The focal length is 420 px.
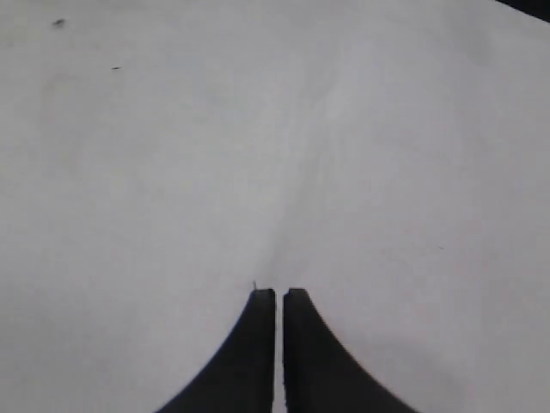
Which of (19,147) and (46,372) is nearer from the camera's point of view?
(46,372)

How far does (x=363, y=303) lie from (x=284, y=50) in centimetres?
21.2

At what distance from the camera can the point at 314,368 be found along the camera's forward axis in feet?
0.236

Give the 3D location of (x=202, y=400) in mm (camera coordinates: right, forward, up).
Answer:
(-11, 62, -31)

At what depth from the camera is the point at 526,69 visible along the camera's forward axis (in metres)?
0.418

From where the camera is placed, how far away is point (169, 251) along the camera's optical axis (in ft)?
0.727

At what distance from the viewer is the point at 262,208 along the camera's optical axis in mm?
251

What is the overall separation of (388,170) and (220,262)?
138 mm

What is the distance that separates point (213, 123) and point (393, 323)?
6.50 inches

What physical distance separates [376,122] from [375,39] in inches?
4.23

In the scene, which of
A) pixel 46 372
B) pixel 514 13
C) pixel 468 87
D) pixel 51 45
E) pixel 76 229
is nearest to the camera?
pixel 46 372

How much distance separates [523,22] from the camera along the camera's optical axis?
0.474m

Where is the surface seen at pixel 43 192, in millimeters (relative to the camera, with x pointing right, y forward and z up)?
(-125, 224, -2)

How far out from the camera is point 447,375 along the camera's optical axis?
8.67 inches

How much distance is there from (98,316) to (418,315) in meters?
0.167

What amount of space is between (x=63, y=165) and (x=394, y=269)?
0.199 meters

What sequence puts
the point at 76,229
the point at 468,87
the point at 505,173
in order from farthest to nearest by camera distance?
the point at 468,87, the point at 505,173, the point at 76,229

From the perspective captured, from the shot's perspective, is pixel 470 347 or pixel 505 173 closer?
pixel 470 347

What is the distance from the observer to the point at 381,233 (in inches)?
10.30

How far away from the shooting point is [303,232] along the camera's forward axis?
0.814 feet

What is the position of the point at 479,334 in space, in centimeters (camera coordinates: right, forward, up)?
(11.3, 23.9, -8.3)

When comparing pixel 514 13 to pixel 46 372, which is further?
pixel 514 13

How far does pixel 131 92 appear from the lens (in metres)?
0.278
